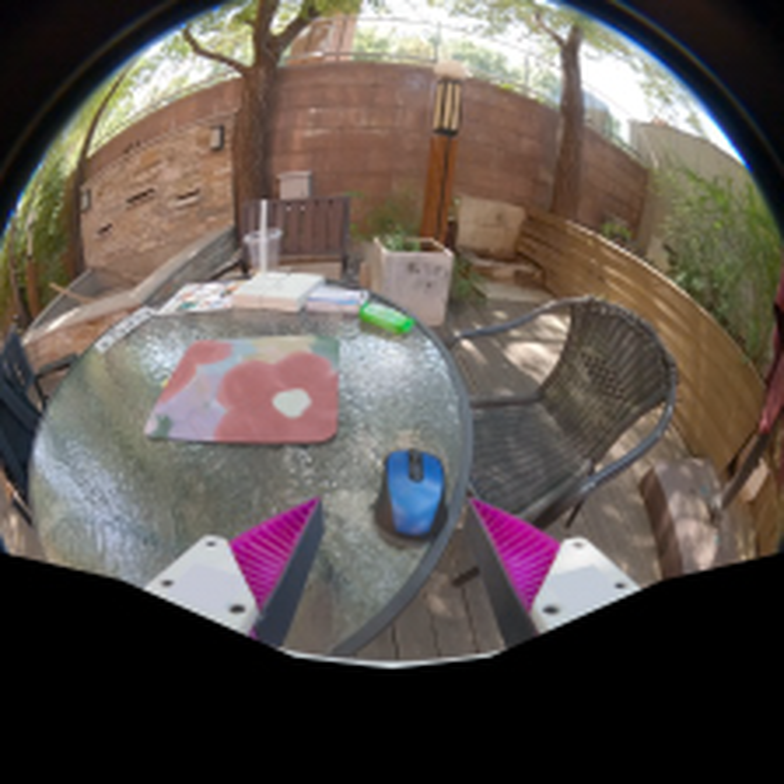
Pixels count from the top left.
Operator: How much is the width of the mouse @ 411,505?
Robot: 5.3 cm
